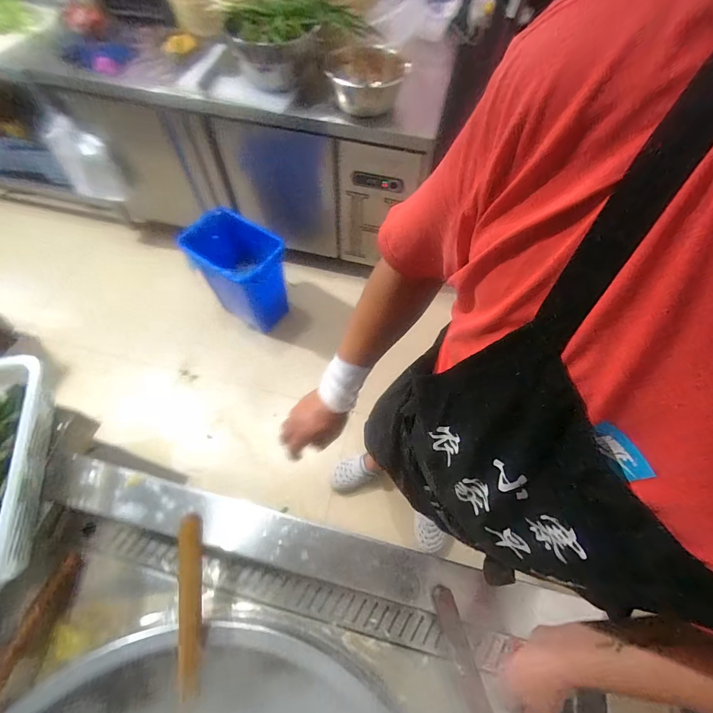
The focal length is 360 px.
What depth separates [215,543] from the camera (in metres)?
0.606

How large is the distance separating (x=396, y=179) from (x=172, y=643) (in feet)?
4.556

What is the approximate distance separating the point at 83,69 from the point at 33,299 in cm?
95.3

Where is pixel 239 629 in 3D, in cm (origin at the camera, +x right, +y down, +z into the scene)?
(-17.7, 41.3, 54.4)

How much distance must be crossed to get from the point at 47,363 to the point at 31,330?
0.541 ft

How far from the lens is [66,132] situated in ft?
4.737

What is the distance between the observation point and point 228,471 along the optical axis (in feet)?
4.569

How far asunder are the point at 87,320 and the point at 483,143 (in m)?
1.944

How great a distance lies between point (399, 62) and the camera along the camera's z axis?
3.945 feet

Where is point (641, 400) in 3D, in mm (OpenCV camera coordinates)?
(155, 24, 195)

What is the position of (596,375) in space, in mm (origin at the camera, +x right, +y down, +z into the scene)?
(139, 11, 207)

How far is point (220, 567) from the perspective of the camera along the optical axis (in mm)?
628

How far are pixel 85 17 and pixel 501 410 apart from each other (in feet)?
7.775

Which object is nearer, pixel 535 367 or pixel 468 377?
pixel 535 367

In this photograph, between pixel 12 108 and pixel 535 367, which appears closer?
pixel 535 367

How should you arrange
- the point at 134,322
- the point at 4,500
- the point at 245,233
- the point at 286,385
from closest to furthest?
the point at 4,500 < the point at 245,233 < the point at 286,385 < the point at 134,322

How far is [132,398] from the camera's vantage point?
5.333 ft

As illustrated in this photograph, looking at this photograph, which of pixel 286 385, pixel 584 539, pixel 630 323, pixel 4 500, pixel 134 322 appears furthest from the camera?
pixel 134 322

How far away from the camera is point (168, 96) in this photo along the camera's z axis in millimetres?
1178

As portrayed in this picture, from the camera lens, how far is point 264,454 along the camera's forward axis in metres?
1.432

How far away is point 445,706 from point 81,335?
6.018ft

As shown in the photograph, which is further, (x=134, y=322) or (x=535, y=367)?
(x=134, y=322)

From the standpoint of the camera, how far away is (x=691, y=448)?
0.185 m
